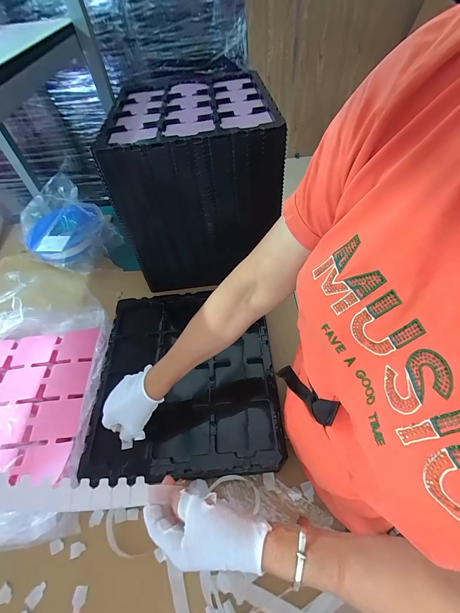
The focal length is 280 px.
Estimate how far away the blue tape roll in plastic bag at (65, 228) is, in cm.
83.6
